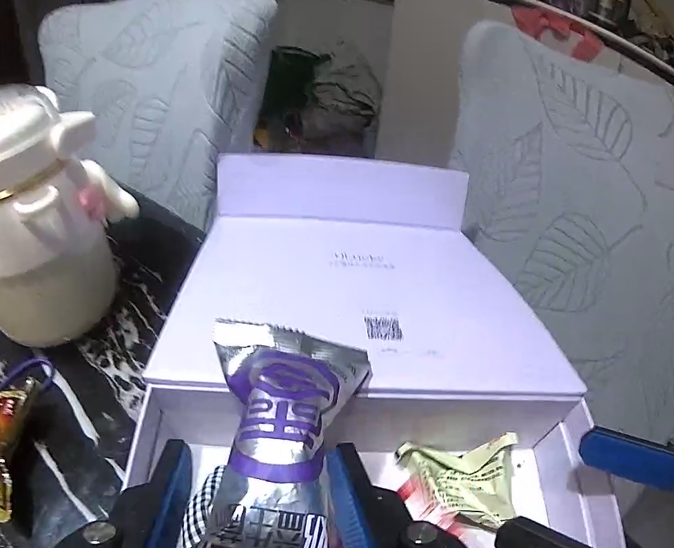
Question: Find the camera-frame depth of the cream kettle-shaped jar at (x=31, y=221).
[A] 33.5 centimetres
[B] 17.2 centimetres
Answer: B

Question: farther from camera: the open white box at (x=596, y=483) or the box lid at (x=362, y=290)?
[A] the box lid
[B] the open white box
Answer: A

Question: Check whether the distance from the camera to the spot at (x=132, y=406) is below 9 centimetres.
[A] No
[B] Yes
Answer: A

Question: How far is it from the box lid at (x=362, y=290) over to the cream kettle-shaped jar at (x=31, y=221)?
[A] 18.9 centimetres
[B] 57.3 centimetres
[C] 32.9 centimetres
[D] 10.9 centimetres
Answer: A

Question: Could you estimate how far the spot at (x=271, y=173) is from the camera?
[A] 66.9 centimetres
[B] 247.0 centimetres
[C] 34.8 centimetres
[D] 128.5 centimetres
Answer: C

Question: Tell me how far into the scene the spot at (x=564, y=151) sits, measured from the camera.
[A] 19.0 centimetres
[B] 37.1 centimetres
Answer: B

